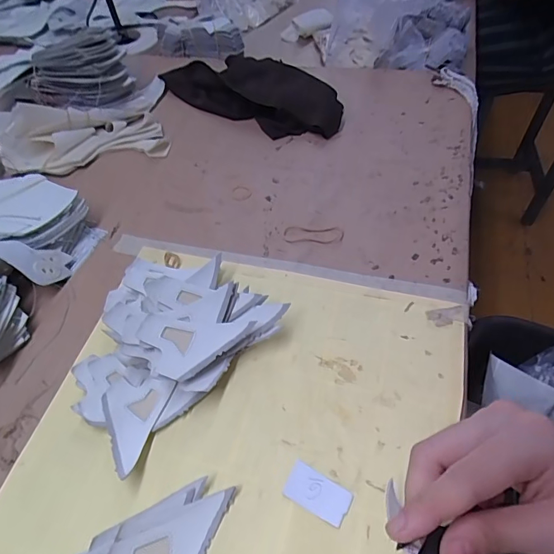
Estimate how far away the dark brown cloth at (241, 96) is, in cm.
57.3
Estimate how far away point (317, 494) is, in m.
0.294
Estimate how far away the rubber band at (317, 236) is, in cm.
43.2
